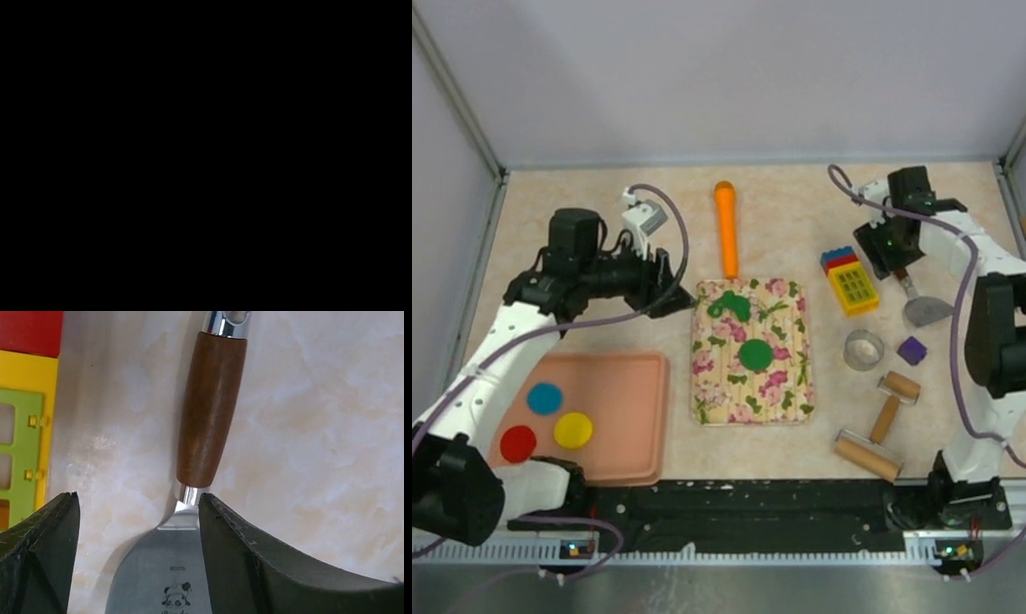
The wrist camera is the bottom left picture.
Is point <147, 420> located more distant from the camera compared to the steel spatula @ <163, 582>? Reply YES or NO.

NO.

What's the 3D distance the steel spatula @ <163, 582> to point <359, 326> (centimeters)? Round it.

18 cm.

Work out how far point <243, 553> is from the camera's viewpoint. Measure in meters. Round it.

0.09 m.

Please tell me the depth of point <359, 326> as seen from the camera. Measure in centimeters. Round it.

20 cm.

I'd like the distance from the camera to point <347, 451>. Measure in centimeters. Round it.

24 cm.

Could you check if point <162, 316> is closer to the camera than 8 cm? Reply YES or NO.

NO.

